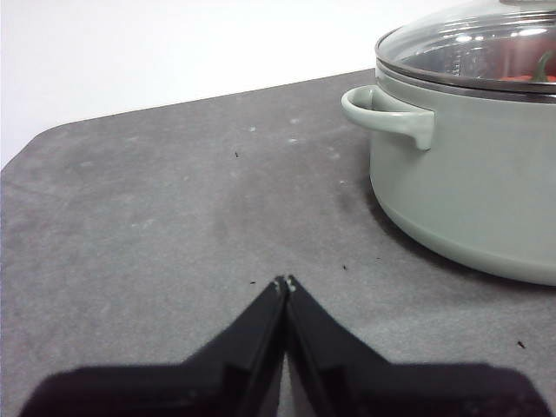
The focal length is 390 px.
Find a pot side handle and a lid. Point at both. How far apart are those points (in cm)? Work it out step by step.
Pot side handle: pixel (385, 119), depth ≈ 23.7 cm
Lid: pixel (483, 43), depth ≈ 35.7 cm
Gap in the image plane ≈ 15.2 cm
Depth gap = 35.7 - 23.7 = 12.0 cm
Total distance = √(gap in the image plane² + depth gap²) = √(15.2² + 12.0²) = 19.4 cm
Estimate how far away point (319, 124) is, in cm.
56.5
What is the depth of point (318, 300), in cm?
28.4
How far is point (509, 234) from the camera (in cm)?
23.3
